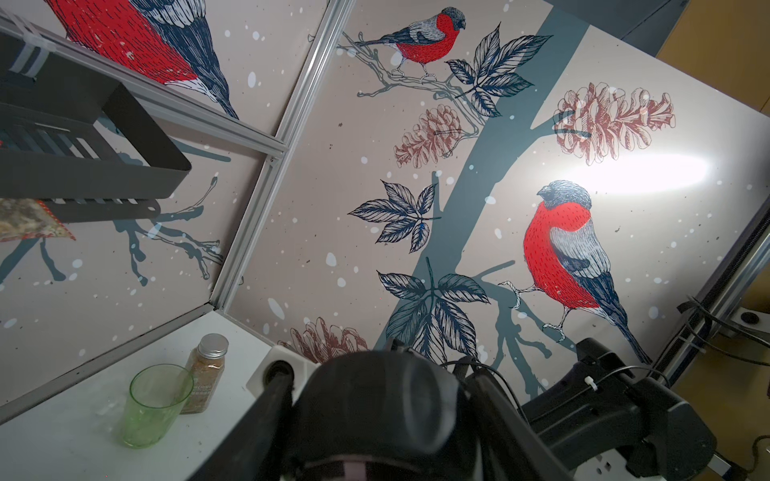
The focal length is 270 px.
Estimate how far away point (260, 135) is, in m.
0.545
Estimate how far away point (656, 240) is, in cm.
60.6
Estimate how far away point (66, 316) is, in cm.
41.3
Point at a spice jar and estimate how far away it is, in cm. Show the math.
Position in the image: (207, 356)
Endpoints: (186, 368), (218, 380)
Span in pixels = √((218 - 186)² + (380 - 368)²) = 34 px
Real span ≈ 5.1 cm
Distance from the camera = focal length · real span / span in pixels = 270 · 5.1 / 34 = 40.5 cm
